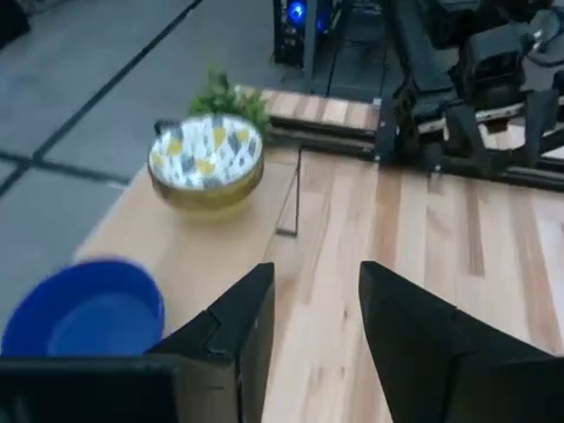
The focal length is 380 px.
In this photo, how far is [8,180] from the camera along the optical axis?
1781 mm

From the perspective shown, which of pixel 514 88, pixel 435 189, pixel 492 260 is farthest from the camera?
pixel 435 189

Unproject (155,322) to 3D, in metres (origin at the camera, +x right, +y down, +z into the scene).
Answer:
(-0.115, 0.101, 0.346)

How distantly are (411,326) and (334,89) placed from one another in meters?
2.260

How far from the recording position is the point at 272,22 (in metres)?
3.005

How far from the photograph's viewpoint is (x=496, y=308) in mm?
535

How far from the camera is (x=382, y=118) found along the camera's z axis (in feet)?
2.658

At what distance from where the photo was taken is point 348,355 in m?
0.495

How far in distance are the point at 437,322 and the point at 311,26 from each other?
2234mm

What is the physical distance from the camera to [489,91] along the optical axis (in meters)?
0.425

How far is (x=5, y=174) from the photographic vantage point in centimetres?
181.3

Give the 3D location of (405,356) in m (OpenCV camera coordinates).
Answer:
(0.025, 0.029, 0.076)

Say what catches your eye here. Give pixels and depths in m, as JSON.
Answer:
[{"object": "blue bowl", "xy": [84, 311], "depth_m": 0.371}]

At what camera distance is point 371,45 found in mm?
2535

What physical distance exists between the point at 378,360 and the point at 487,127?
0.440 meters

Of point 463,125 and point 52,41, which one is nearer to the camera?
point 463,125

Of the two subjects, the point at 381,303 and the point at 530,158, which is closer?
the point at 381,303

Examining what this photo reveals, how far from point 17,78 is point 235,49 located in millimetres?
1417
